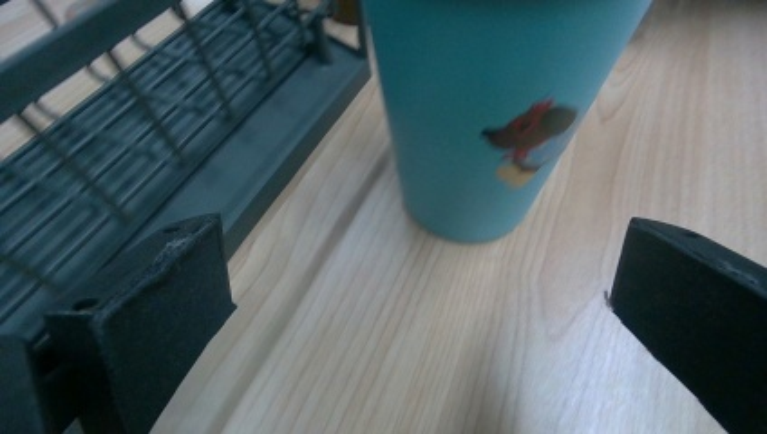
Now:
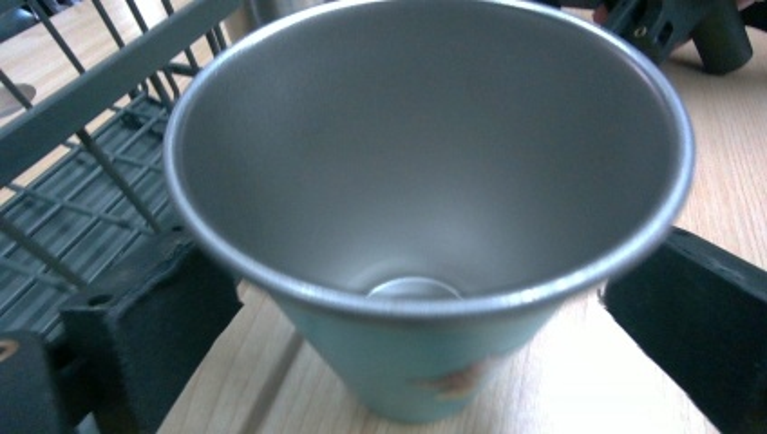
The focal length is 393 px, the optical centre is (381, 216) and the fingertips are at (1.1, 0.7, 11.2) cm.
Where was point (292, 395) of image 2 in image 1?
[365, 221]
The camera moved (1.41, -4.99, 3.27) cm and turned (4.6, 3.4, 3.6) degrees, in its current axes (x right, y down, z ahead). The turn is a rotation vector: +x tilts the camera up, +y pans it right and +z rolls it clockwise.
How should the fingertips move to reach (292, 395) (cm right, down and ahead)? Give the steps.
Same point in image 1: (365, 221)
Lens distortion: small
Corrected for the turn = (365, 221) rotated by (-4.6, -3.4, -3.6) degrees = (343, 254)
Shift in y = 254 - 395 = -141 px
Pixels from centre = 254 - 216 = 38 px
Depth = (focal length * move down - pixels from centre * move ahead) / shift = (393 * (-4.99) - 38 * 3.27) / (-141) = (-1961.07 - 124.26) / (-141) = -2085.33 / (-141) = 14.8 cm
Right of the camera = (x - centre x) * depth / focal length = (292 - 381) * 14.8 / 393 = -3.4 cm
Down from the camera = (y - centre y) * depth / focal length = (395 - 216) * 14.8 / 393 = 6.7 cm
Offset = (right, down, depth) - fingertips = (-3.4, 6.7, 14.8) - (1.1, 0.7, 11.2) = (-4.5, 6.0, 3.6) cm
If I closed now, would that point be between the fingertips? no
